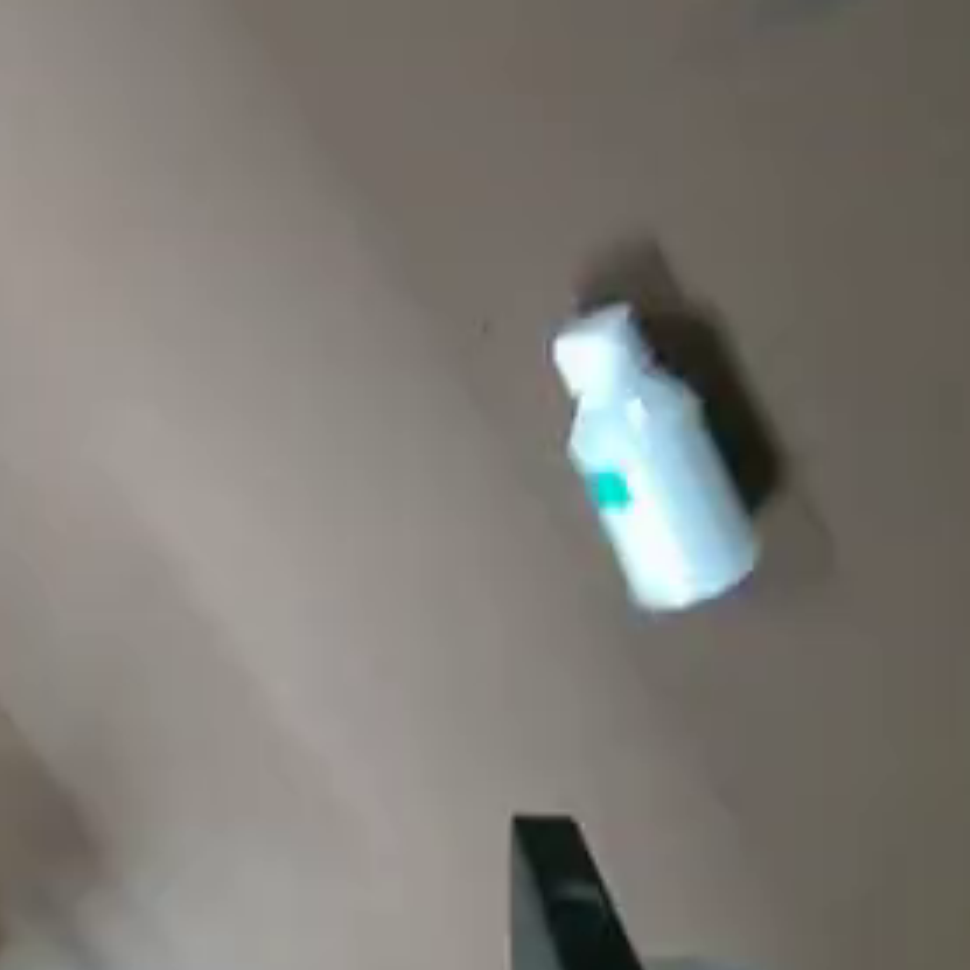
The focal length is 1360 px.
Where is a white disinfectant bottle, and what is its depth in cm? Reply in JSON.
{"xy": [660, 488], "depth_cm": 45.5}
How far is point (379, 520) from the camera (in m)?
0.518
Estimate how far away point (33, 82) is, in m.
0.498
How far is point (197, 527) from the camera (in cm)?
52.9
